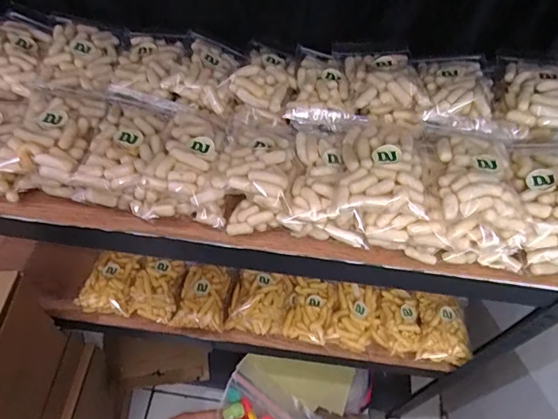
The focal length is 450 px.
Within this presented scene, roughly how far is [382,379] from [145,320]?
2.187ft

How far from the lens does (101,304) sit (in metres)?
0.78

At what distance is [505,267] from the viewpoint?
1.542 feet

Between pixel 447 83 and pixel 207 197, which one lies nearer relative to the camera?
pixel 207 197

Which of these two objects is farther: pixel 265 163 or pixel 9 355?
pixel 9 355

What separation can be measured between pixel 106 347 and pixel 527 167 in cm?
99.3

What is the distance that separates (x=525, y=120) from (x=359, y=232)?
8.97 inches

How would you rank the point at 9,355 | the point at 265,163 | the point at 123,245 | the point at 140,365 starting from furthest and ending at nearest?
1. the point at 140,365
2. the point at 9,355
3. the point at 123,245
4. the point at 265,163

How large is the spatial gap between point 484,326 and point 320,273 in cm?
46.4

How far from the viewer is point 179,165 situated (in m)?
0.46

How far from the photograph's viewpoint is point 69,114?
498 millimetres

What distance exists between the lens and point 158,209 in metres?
0.47

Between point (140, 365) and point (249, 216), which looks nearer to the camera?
point (249, 216)

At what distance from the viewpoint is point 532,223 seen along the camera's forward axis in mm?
414

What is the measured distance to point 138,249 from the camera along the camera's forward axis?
51.1 cm

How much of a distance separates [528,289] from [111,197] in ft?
1.51

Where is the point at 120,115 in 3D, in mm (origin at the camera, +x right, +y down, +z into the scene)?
(-180, -106, 506)

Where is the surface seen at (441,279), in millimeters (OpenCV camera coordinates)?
(179, 77, 492)

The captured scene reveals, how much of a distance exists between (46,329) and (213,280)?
29.5 cm

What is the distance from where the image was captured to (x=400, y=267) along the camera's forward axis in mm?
487

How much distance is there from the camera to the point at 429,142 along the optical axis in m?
0.50

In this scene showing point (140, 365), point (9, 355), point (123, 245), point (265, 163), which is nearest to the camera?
point (265, 163)

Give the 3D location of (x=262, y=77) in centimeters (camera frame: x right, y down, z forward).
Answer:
(-2.1, -16.0, 54.1)
